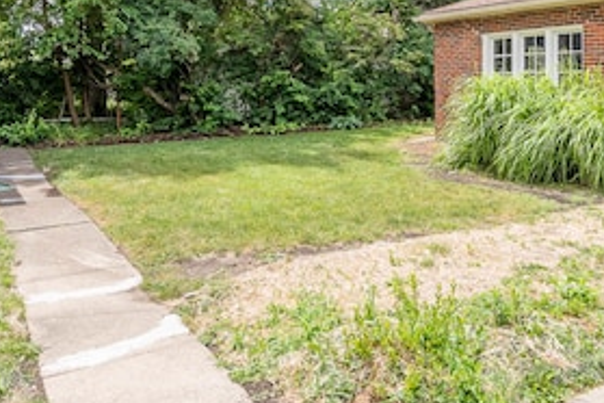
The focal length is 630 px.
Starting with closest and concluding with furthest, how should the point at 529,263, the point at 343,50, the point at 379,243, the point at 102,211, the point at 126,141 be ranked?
the point at 529,263
the point at 379,243
the point at 102,211
the point at 126,141
the point at 343,50

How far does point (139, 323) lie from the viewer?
12.8 ft

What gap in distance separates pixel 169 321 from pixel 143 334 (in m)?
0.19

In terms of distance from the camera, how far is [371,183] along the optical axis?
26.1 feet

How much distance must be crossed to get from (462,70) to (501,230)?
691cm

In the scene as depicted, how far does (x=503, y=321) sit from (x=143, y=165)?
7.62 m

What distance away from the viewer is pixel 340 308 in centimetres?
371

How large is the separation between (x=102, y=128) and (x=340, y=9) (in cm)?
671

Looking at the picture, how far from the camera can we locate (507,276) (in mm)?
4172

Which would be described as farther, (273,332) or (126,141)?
(126,141)

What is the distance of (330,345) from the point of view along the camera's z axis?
3.24 m

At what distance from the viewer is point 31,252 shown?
556 cm

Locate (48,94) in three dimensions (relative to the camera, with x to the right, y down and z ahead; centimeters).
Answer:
(-569, -254, 1510)

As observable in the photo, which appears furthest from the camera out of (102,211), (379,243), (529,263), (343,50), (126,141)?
(343,50)

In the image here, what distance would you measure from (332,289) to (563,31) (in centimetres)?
731

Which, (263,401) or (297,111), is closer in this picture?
(263,401)

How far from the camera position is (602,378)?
2897mm

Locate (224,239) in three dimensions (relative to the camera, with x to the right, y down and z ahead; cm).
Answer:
(-62, 29, 553)

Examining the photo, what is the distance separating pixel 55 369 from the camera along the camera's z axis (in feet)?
11.1

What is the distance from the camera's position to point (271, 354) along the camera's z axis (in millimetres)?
3285

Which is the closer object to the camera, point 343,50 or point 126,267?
point 126,267

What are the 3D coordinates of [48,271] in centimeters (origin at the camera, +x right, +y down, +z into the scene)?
(-181, 48, 500)

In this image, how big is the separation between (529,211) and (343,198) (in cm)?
204
